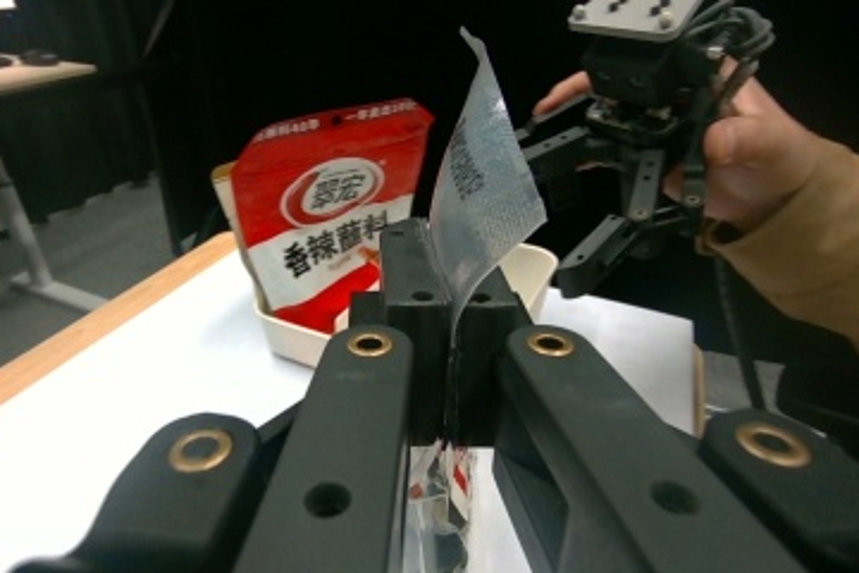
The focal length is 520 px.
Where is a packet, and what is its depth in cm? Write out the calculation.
Pixel: (328, 165)
Endpoints: (288, 321), (341, 110)
Apparent size = √((341 − 288)² + (321 − 110)²) = 218 px
Real size ≈ 17.5 cm
Distance = focal length × real size ÷ apparent size = 520 × 17.5 ÷ 218 = 41.7 cm
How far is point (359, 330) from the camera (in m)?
0.08
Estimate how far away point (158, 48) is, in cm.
129.8
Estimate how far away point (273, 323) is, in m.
0.43
